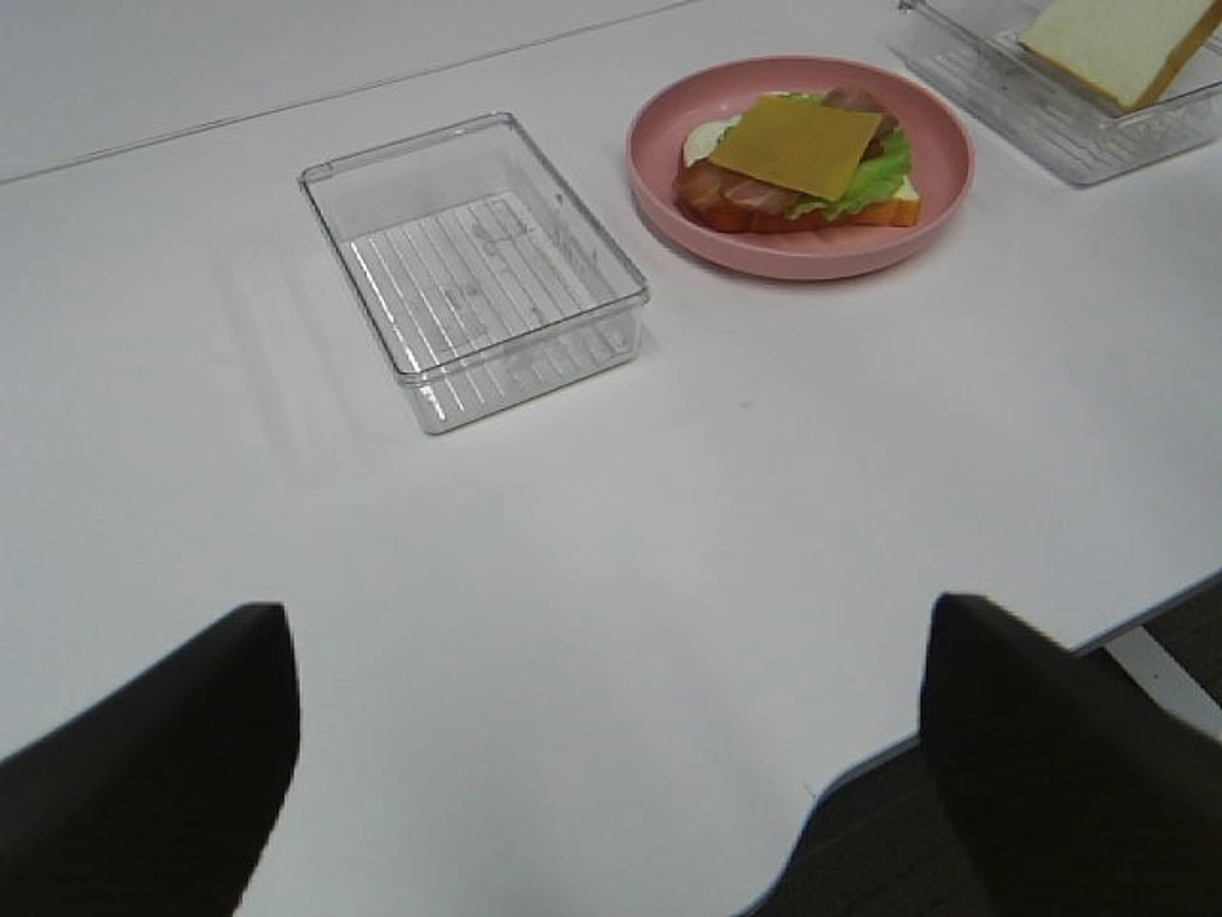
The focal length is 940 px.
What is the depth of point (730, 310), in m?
0.524
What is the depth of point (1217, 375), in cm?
47.8
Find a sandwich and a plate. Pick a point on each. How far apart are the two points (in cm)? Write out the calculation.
Sandwich: at (799, 163), depth: about 54.6 cm
Plate: at (833, 253), depth: about 51.7 cm
Gap across the image: about 5.8 cm
Depth gap = 54.6 - 51.7 = 2.9 cm
Straight-line distance = sqrt(gap across the image^2 + depth gap^2) = sqrt(5.8^2 + 2.9^2) = 6.5 cm
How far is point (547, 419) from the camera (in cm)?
47.6
